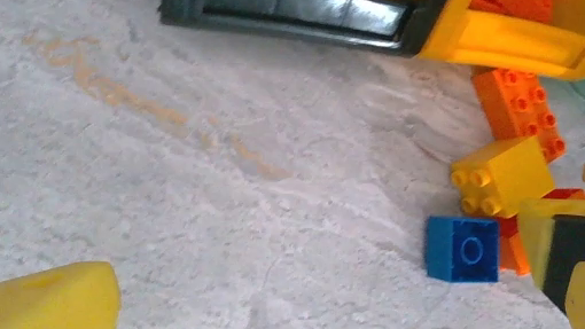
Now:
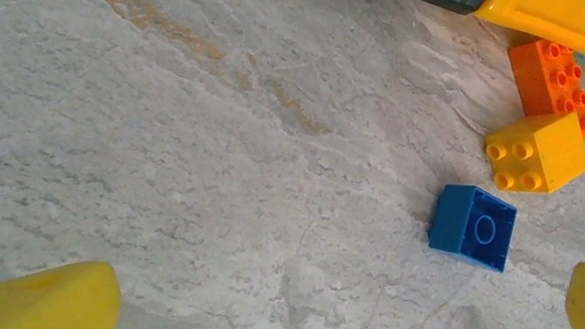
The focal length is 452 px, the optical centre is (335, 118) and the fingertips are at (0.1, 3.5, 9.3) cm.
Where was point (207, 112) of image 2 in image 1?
[173, 171]
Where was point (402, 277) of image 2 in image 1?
[369, 304]
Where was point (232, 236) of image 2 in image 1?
[201, 277]
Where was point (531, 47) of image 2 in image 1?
[489, 76]
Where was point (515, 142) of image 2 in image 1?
[473, 171]
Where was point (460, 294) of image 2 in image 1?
[432, 316]
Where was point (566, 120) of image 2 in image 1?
[523, 145]
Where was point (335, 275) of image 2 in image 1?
[302, 306]
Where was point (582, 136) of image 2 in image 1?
[544, 158]
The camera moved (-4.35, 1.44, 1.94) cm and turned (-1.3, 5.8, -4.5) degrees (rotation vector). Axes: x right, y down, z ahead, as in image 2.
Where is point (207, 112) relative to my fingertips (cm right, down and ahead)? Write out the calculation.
Same point in image 1: (173, 171)
Lens distortion: small
Without the rotation = (173, 171) rotated by (1.3, -5.8, 4.5) degrees = (116, 147)
Parallax in x = 116 − 207 = -91 px
Pixels from centre = 116 − 335 = -219 px
Depth = (focal length × move right − pixels from centre × move ahead) ÷ parallax = (452 × (-4.35) − (-219) × 1.94) ÷ (-91) = (-1966.2 − (-424.86)) ÷ (-91) = -1541.34 ÷ (-91) = 16.9 cm
Right of the camera = (x − centre x) × depth ÷ focal length = (207 − 335) × 16.9 ÷ 452 = -4.8 cm
Down from the camera = (y − centre y) × depth ÷ focal length = (112 − 118) × 16.9 ÷ 452 = -0.2 cm
From the fingertips = (right, down, depth) − fingertips = (-4.8, -0.2, 16.9) − (0.1, 3.5, 9.3) = (-4.9, -3.7, 7.6) cm
Between the fingers? no
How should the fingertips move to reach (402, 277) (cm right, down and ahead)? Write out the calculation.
Same point in image 1: (369, 304)
Lens distortion: small
Without the rotation = (369, 304) rotated by (1.3, -5.8, 4.5) degrees = (309, 292)
Parallax in x = 309 − 402 = -93 px
Pixels from centre = 309 − 335 = -26 px
Depth = (focal length × move right − pixels from centre × move ahead) ÷ parallax = (452 × (-4.35) − (-26) × 1.94) ÷ (-93) = (-1966.2 − (-50.44)) ÷ (-93) = -1915.76 ÷ (-93) = 20.6 cm
Right of the camera = (x − centre x) × depth ÷ focal length = (402 − 335) × 20.6 ÷ 452 = 3.1 cm
Down from the camera = (y − centre y) × depth ÷ focal length = (277 − 118) × 20.6 ÷ 452 = 7.2 cm
From the fingertips = (right, down, depth) − fingertips = (3.1, 7.2, 20.6) − (0.1, 3.5, 9.3) = (3.0, 3.7, 11.3) cm
Between the fingers? no
